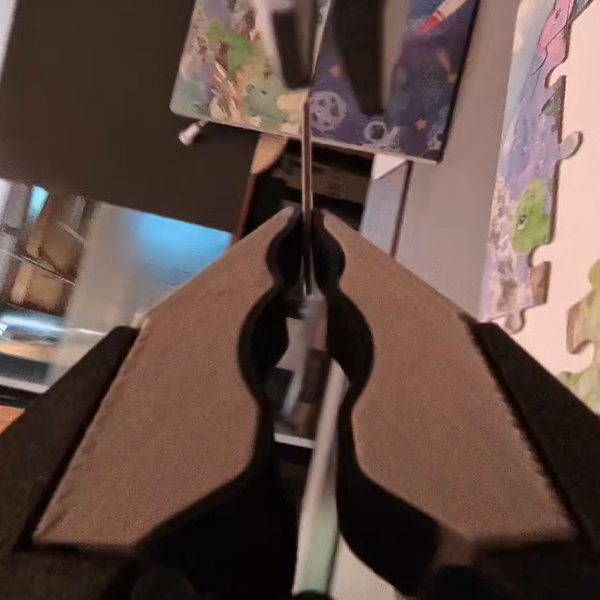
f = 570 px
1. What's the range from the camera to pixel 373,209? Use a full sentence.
The estimated depth of pixel 373,209 from the camera is 61.9 cm.
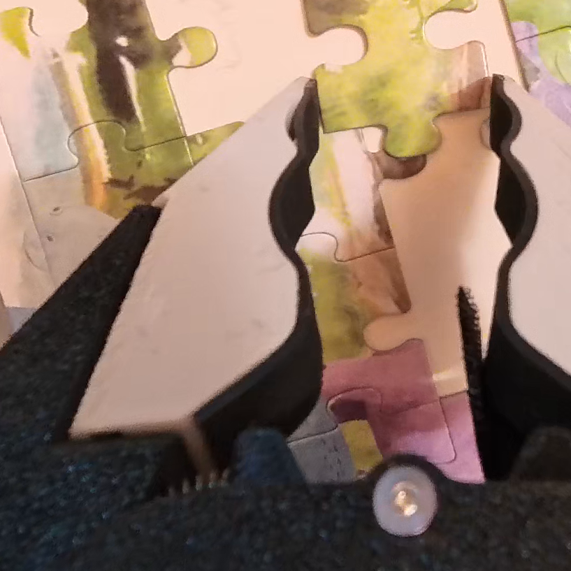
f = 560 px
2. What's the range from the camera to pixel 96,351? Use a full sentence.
The estimated depth of pixel 96,351 from the camera is 8.0 cm.
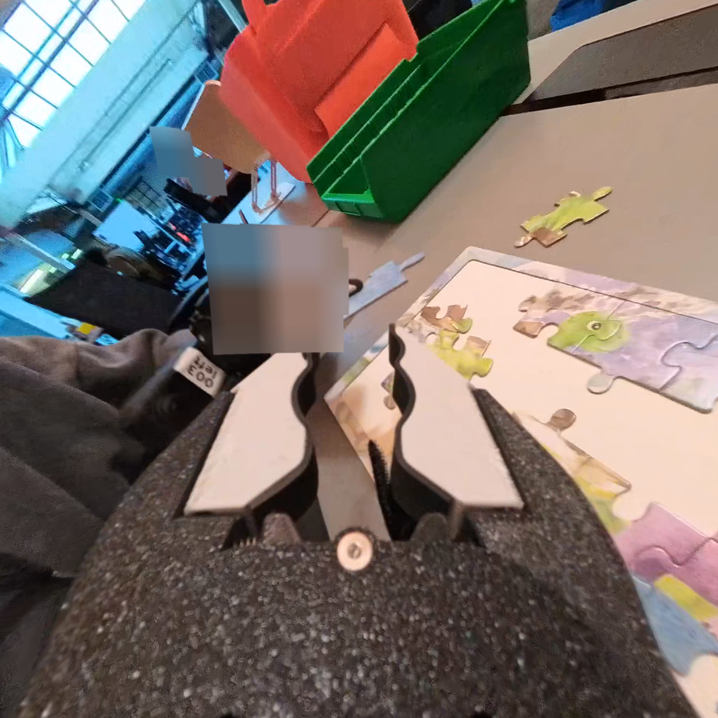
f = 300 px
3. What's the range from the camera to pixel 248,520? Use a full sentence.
The estimated depth of pixel 248,520 from the camera is 6.3 cm.
